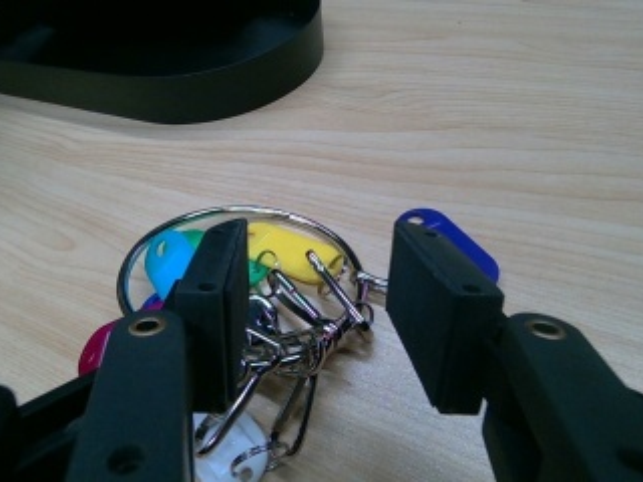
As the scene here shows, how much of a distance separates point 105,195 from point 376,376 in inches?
6.30

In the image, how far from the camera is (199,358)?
0.074 meters

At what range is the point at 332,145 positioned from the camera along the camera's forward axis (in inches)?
8.85

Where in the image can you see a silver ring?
[300,221]

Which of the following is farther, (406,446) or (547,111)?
(547,111)

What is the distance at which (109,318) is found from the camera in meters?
0.164

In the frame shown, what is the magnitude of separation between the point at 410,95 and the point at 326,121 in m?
0.051

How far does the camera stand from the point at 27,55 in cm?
33.7

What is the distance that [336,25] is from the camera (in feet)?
1.039

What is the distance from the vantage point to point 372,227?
0.186m

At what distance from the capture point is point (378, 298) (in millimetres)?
163

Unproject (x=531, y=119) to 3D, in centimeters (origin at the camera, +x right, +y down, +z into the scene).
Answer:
(10.4, -6.0, 22.5)

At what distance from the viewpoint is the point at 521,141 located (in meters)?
0.215

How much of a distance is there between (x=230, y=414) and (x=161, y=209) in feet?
0.377

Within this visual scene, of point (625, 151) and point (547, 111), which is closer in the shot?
point (625, 151)

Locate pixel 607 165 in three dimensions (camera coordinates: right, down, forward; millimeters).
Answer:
(124, -33, 200)

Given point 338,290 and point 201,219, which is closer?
point 338,290
